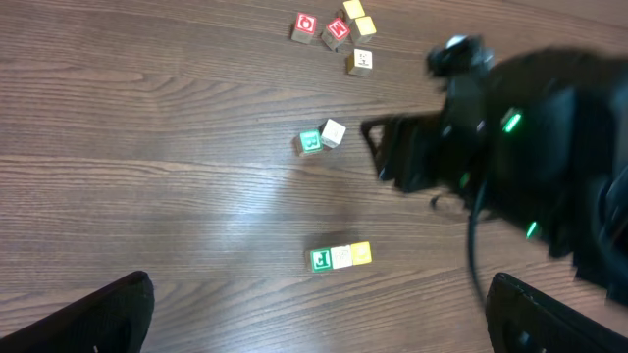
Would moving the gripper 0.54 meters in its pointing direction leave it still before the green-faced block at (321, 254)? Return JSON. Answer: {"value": false}
